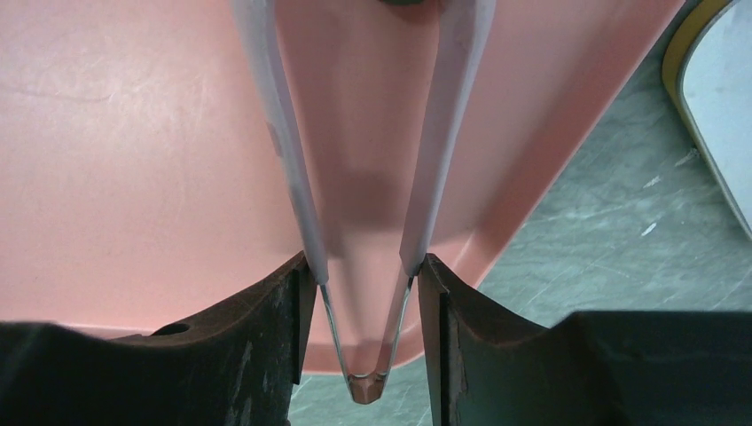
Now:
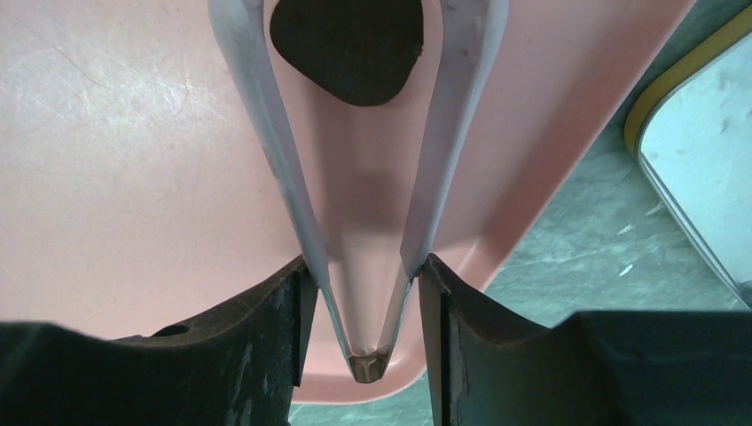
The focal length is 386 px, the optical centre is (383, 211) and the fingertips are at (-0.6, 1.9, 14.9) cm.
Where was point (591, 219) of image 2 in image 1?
[618, 169]
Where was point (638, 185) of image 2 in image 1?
[669, 130]
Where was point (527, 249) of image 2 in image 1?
[551, 203]
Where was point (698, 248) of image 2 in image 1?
[728, 201]
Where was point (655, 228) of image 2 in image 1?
[683, 181]
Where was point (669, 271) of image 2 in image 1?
[692, 231]
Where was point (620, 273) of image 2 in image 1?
[643, 233]
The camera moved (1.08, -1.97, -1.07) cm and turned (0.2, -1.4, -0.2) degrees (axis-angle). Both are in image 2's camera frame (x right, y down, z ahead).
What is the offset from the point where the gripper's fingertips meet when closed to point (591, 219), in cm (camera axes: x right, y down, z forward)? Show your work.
Match in image 1: (618, 169)
Lens distortion: small
Corrected for the turn = (618, 169) rotated by (-0.2, 1.4, 0.2) degrees = (631, 171)
Parallax in y = 171 - 219 = -48 px
Pixels from centre = 171 - 211 = -40 px
Depth = (focal length * move down - pixels from centre * move ahead) / parallax = (386 * (-1.97) - (-40) * (-1.07)) / (-48) = (-760.42 - 42.8) / (-48) = -803.22 / (-48) = 16.7 cm
Right of the camera = (x - centre x) * depth / focal length = (591 - 383) * 16.7 / 386 = 9.0 cm
Down from the camera = (y - centre y) * depth / focal length = (219 - 211) * 16.7 / 386 = 0.3 cm
From the fingertips = (right, down, depth) - fingertips = (9.0, 0.3, 16.7) - (-0.6, 1.9, 14.9) = (9.6, -1.6, 1.8) cm
Is that point where the fingertips would close? no
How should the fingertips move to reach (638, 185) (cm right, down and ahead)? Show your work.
Match in image 1: (669, 130)
Lens distortion: small
Corrected for the turn = (669, 130) rotated by (-0.2, 1.4, 0.2) degrees = (684, 131)
Parallax in y = 131 - 185 = -54 px
Pixels from centre = 131 - 211 = -80 px
Depth = (focal length * move down - pixels from centre * move ahead) / parallax = (386 * (-1.97) - (-80) * (-1.07)) / (-54) = (-760.42 - 85.6) / (-54) = -846.02 / (-54) = 15.7 cm
Right of the camera = (x - centre x) * depth / focal length = (638 - 383) * 15.7 / 386 = 10.4 cm
Down from the camera = (y - centre y) * depth / focal length = (185 - 211) * 15.7 / 386 = -1.1 cm
From the fingertips = (right, down, depth) - fingertips = (10.4, -1.1, 15.7) - (-0.6, 1.9, 14.9) = (11.0, -3.0, 0.8) cm
Is that point where the fingertips would close? no
